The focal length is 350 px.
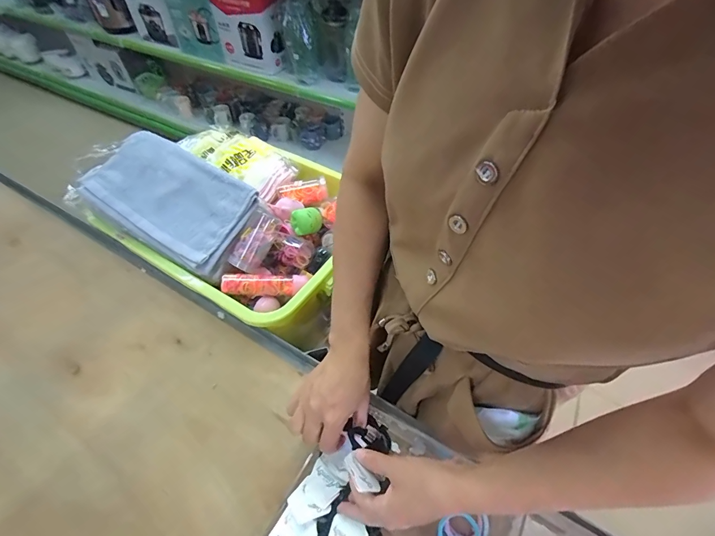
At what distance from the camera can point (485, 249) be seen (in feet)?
0.705

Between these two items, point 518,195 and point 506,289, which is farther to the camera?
point 506,289

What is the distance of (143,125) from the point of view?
215.0 centimetres

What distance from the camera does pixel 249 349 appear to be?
1.882ft

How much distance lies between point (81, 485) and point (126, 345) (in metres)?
0.195

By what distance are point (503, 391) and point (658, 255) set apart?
24.4 centimetres

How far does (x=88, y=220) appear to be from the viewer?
2.225 feet

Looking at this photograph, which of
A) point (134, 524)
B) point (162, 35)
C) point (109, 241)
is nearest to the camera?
point (134, 524)

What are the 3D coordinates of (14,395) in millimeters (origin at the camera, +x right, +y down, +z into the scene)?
(-532, 198, 541)

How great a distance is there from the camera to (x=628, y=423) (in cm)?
29.5

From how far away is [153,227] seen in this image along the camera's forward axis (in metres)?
0.637

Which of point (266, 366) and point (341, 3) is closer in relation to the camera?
point (266, 366)

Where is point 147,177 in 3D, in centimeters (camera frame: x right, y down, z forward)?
(-40.2, -17.3, 66.8)

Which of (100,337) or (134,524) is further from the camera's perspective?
(100,337)

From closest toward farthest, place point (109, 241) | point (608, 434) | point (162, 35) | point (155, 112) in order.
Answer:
point (608, 434), point (109, 241), point (162, 35), point (155, 112)

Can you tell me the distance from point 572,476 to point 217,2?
1.904 metres

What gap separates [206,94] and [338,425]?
7.191 feet

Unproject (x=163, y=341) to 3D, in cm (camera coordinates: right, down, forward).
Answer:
(-32.0, 12.1, 57.5)

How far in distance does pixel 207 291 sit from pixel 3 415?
335mm

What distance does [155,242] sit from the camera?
64.6cm

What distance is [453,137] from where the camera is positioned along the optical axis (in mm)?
198

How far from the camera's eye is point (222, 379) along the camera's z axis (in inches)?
21.25

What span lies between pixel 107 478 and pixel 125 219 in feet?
1.401
